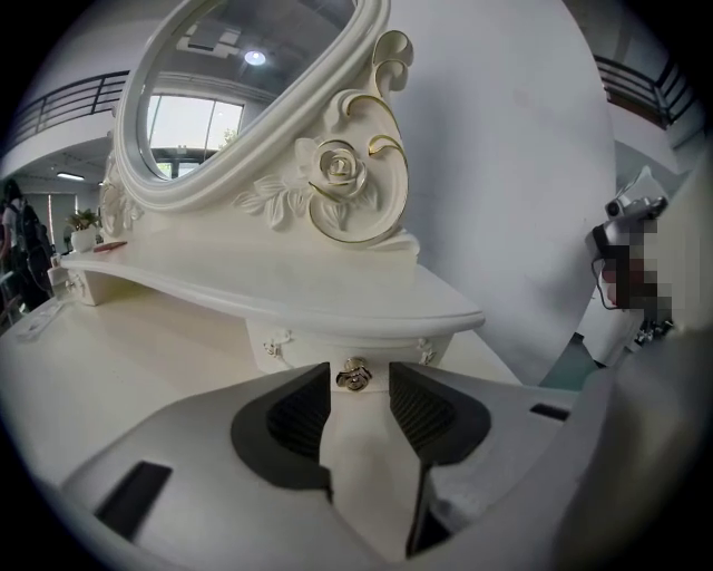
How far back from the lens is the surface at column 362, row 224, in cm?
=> 19.7
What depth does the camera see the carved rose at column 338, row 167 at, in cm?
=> 15.2
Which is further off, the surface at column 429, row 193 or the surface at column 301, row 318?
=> surface at column 429, row 193
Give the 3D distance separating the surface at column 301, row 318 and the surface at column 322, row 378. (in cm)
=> 3.4
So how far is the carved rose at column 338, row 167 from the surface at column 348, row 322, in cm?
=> 15.5
